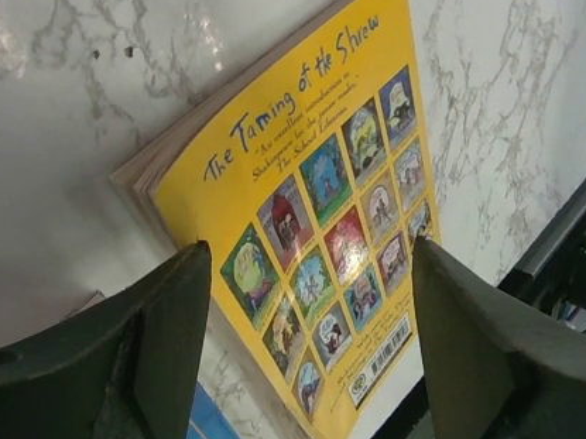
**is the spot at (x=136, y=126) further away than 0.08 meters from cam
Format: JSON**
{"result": true}

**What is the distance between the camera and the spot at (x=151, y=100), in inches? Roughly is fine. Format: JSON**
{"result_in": 6}

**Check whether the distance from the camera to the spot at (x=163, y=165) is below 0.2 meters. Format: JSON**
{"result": true}

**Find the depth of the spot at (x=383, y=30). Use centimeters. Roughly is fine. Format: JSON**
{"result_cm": 20}

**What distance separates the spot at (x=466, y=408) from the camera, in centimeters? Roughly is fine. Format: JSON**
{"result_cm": 10}

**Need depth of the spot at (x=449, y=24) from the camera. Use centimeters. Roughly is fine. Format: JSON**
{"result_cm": 24}

